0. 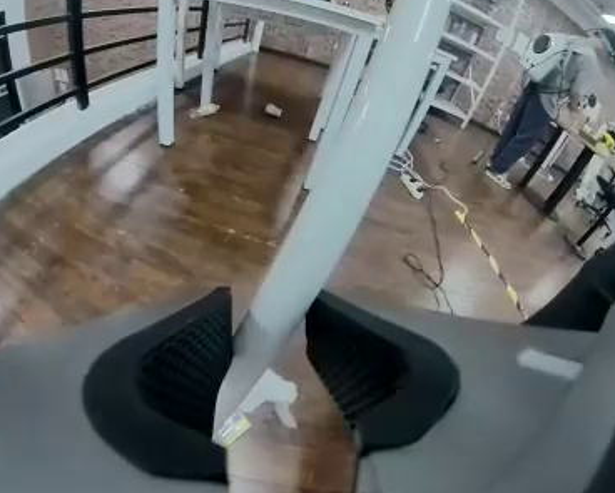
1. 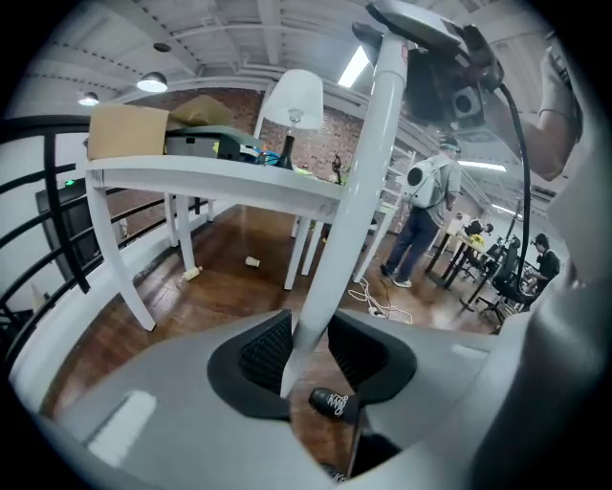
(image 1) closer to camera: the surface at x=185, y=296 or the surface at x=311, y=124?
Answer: The surface at x=311, y=124.
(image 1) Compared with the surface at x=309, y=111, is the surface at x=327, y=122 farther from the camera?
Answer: Yes.
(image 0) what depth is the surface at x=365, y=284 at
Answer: Roughly 37.1 inches.
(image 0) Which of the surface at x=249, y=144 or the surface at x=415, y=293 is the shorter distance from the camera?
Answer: The surface at x=415, y=293.
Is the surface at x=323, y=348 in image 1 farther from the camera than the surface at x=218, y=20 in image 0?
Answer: No.
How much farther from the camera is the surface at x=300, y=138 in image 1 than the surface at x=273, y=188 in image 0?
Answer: 61.2 inches.
